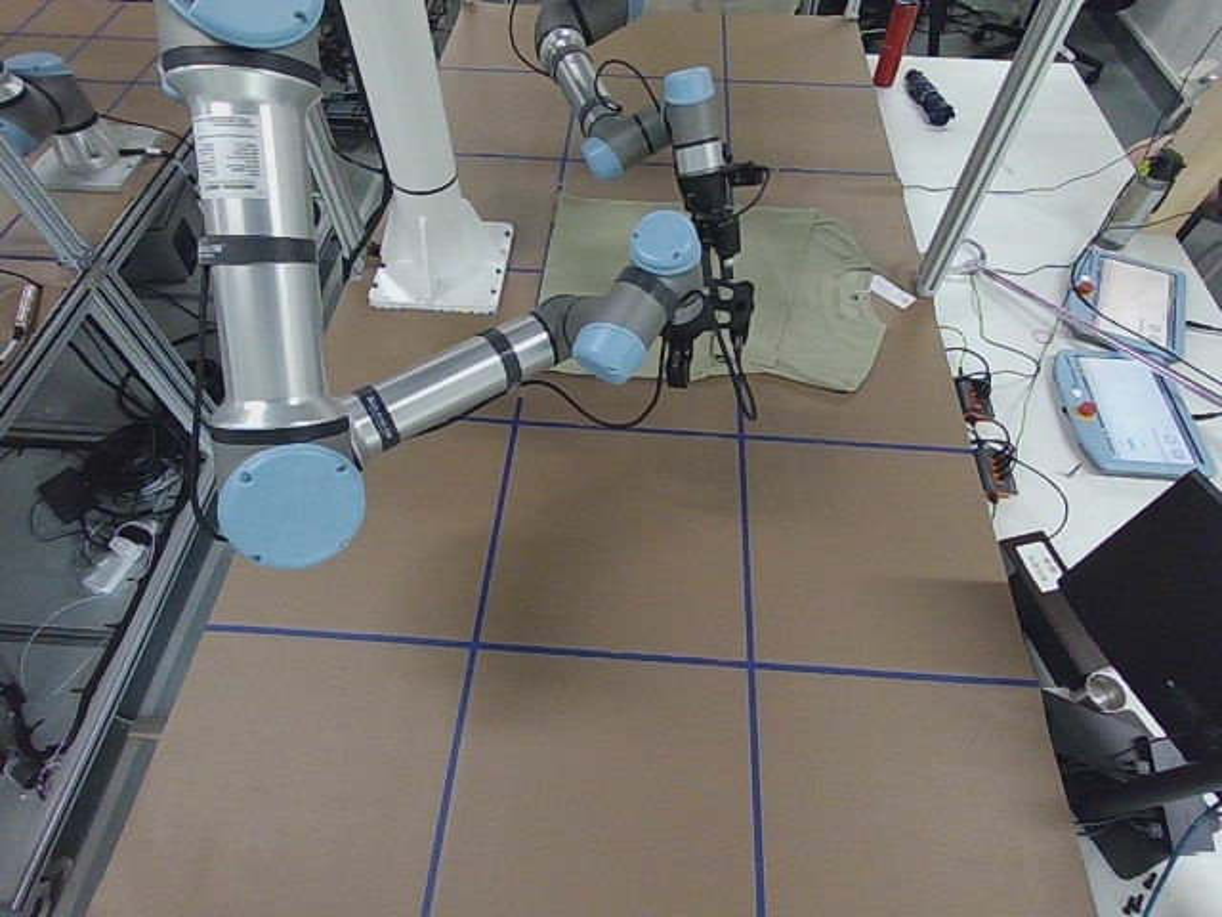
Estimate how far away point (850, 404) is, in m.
1.280
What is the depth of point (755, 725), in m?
0.958
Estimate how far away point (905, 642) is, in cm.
102.6
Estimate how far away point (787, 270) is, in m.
1.481
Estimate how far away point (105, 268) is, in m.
1.575
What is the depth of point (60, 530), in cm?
194.1
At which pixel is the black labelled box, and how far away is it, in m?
(1066, 658), 1.065 m
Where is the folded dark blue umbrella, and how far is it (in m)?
(921, 90), 2.039 m
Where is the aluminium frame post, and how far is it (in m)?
(1047, 31), 1.021 m
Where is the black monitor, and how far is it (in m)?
(1150, 595), 0.865 m
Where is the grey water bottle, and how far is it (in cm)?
(1144, 193), 156.6 cm
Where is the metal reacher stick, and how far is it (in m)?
(1089, 325), 1.501 m
